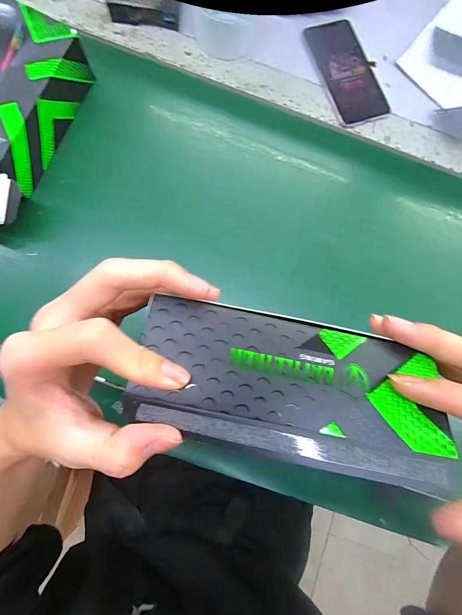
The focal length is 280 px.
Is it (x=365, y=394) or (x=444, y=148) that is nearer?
(x=365, y=394)

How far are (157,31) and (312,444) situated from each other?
1.672ft

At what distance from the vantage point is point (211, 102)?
363mm

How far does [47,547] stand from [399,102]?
68.8 centimetres

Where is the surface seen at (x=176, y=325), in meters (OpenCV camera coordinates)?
(-0.028, 0.009, 0.144)

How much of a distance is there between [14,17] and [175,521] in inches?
24.28

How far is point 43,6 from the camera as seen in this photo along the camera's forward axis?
1.193ft

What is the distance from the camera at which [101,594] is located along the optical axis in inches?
10.38

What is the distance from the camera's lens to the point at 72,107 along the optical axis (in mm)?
336

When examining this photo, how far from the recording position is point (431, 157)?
37.8cm

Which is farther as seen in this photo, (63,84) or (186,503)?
(186,503)

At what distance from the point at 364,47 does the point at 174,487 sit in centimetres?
67.8

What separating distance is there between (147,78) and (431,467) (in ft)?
1.56

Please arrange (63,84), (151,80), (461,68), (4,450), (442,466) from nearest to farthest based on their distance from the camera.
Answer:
1. (442,466)
2. (4,450)
3. (63,84)
4. (151,80)
5. (461,68)

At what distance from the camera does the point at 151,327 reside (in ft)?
0.47

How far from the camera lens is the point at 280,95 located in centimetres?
37.5

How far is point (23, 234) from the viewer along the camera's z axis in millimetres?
326

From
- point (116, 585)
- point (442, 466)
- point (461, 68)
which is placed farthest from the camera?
point (461, 68)

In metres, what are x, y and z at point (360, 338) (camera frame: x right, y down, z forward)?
(0.071, 0.017, 0.153)

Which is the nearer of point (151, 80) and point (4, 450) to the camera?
point (4, 450)

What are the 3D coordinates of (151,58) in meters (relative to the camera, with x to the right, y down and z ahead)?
(-0.104, -0.326, 0.365)

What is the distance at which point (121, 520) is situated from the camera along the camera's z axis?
1.198ft

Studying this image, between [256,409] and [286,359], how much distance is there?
29 millimetres
